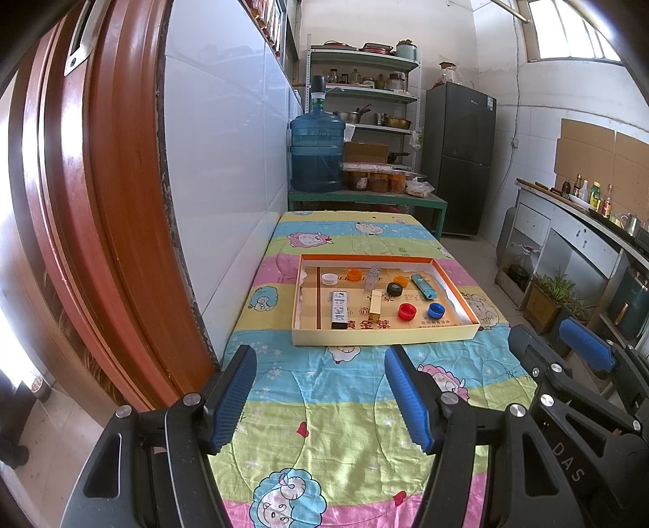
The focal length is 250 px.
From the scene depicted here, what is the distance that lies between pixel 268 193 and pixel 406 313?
0.50m

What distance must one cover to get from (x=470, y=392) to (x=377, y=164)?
1.19m

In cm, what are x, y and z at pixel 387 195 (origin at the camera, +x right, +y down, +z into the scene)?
(32.5, -43.2, 114.0)

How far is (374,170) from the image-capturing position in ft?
3.71

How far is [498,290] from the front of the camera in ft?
4.63

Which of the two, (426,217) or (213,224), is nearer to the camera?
(213,224)

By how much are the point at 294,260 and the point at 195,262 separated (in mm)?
312

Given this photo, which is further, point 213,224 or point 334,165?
point 334,165

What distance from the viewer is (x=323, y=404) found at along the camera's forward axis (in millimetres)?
271

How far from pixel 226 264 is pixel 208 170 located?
0.484 ft

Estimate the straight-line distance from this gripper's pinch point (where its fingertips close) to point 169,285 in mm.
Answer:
174

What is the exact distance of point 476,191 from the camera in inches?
75.12

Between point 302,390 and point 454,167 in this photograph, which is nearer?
point 302,390

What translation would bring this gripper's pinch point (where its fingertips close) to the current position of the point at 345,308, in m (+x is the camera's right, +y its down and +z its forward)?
(0.039, 0.006, 0.270)

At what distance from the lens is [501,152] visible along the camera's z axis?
1.67 meters

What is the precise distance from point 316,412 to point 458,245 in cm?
219.6

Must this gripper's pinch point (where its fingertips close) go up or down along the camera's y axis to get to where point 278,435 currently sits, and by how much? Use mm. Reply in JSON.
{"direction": "down", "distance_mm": 131}

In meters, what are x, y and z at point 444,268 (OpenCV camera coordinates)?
(0.302, -0.037, 0.559)

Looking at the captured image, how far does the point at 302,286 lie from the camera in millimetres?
470

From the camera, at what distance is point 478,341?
1.153ft

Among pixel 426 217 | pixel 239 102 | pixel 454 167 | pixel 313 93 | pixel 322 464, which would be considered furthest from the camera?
pixel 426 217

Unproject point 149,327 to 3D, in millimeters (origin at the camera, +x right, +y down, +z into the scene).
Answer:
(-154, 39, 182)

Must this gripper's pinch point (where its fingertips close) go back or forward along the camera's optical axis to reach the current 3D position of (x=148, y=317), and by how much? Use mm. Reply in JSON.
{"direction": "forward", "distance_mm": 50}

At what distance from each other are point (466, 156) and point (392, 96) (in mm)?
851

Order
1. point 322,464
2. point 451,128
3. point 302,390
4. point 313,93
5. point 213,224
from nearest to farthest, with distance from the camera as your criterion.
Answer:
point 322,464 < point 302,390 < point 213,224 < point 313,93 < point 451,128

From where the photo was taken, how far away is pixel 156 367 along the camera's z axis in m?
0.20

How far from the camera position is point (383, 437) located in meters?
0.23
